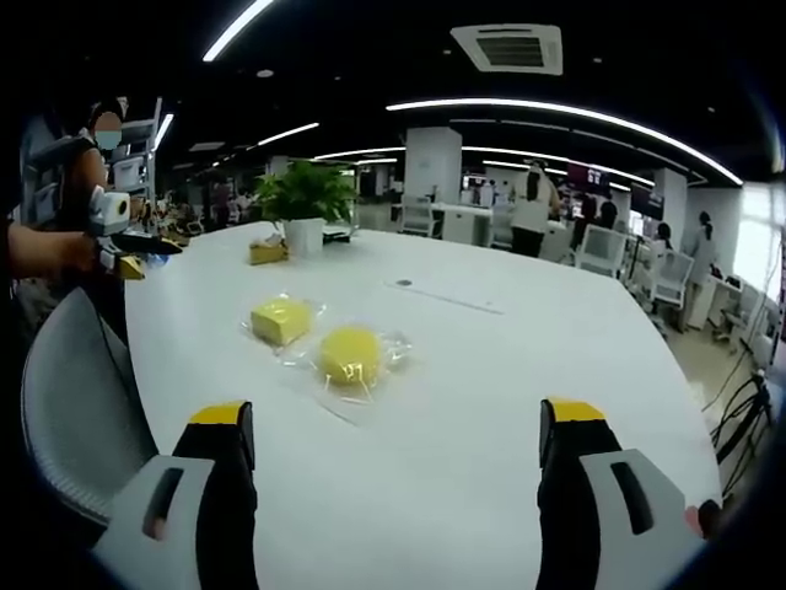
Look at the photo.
**Question:** If you ran a tape measure from the lens to each object, which of the yellow silicone cube located at x=279, y=320 or the potted plant would give the larger reading?
1) the potted plant
2) the yellow silicone cube
**Answer:** 1

**Question:** Is it correct to say that the potted plant sits farther from the camera than the round yellow silicone block located at x=350, y=357?
1) no
2) yes
**Answer:** 2

